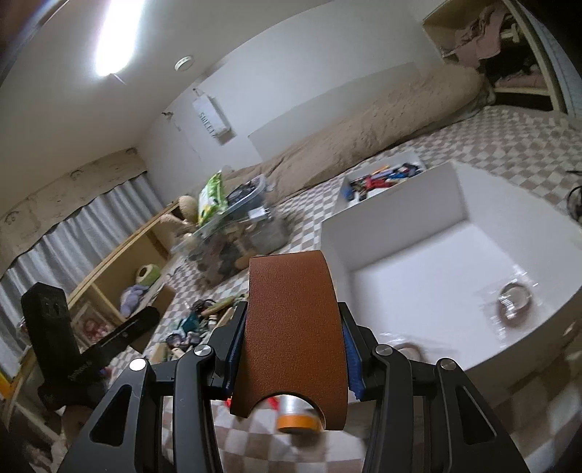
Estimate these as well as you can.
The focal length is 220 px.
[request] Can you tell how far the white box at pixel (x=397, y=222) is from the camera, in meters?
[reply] Approximately 0.347 meters.
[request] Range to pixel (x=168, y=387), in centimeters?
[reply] The camera is 6.2 centimeters from pixel (x=168, y=387).
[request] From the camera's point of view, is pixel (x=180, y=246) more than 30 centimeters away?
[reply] Yes
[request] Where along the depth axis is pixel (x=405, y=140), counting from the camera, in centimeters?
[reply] Somewhere near 82.5 centimeters.
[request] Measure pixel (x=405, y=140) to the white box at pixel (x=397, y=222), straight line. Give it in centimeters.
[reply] approx 72.6 centimeters
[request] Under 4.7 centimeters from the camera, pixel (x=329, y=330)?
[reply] No
